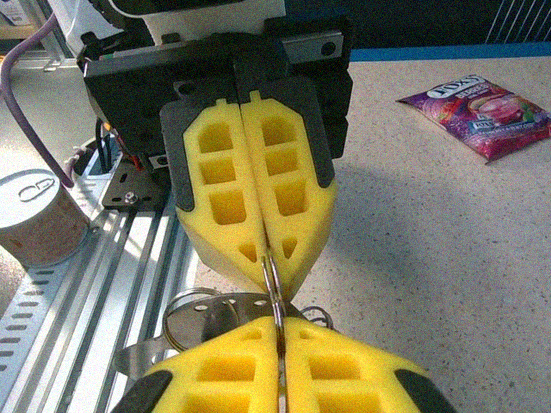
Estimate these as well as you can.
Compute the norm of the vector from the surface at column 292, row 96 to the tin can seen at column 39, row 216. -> The distance of the surface at column 292, row 96 from the tin can seen at column 39, row 216 is about 27.8 centimetres.
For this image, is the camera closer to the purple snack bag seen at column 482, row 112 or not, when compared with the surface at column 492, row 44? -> Yes
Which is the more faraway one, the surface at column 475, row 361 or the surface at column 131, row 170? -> Comparing the surface at column 131, row 170 and the surface at column 475, row 361, the more distant object is the surface at column 131, row 170.
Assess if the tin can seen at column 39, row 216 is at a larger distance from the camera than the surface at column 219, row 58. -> Yes
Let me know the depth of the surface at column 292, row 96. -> The surface at column 292, row 96 is at a depth of 11.6 centimetres.
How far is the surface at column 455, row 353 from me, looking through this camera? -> The camera sees the surface at column 455, row 353 at a depth of 26.5 centimetres.
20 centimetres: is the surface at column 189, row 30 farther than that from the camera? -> No
